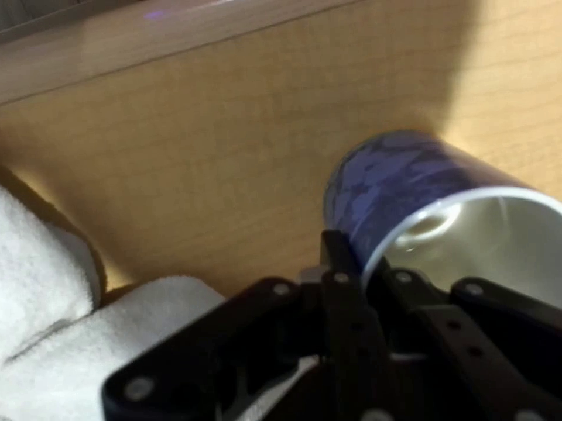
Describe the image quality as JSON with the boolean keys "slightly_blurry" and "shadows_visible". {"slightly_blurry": true, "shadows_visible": true}
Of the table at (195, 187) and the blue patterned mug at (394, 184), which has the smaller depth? The blue patterned mug
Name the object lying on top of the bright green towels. The towels are white, not green
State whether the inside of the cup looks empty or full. It looks empty
